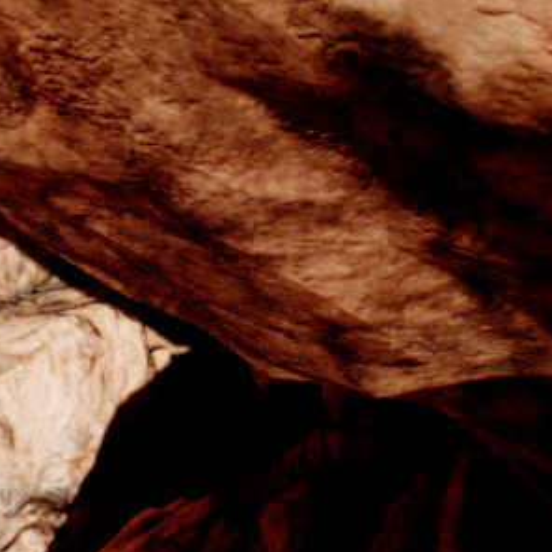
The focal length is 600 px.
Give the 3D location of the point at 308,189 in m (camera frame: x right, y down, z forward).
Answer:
(0.18, -0.47, 3.09)

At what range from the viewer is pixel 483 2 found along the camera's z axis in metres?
1.78

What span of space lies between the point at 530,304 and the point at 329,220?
4.74ft

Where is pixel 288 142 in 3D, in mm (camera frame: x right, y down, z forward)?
(67, -659, 2845)

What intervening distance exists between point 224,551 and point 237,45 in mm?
8770

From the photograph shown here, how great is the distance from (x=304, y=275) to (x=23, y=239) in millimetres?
12408

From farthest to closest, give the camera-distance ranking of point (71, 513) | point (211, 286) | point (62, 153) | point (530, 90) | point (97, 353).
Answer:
point (97, 353) → point (71, 513) → point (211, 286) → point (62, 153) → point (530, 90)

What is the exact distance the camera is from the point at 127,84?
2.75 metres

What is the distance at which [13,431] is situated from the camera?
12823mm

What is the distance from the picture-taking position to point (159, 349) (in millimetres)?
16536

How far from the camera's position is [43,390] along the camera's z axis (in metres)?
13.0

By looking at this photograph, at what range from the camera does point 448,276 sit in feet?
11.8

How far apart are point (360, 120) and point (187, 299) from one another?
10.2ft

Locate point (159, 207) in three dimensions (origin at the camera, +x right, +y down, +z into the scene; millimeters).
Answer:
(-664, -417, 3529)

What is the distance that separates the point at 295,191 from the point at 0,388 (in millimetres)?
11464

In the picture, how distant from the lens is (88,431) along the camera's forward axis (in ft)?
45.0

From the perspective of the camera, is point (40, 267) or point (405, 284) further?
point (40, 267)

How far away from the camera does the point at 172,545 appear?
9.65 m

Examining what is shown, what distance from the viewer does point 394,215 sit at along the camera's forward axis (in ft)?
10.5

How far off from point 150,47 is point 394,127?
1.11 m

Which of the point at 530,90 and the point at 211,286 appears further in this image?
the point at 211,286

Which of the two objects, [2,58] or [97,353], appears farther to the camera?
[97,353]

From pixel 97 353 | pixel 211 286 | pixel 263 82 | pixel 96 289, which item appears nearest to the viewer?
pixel 263 82
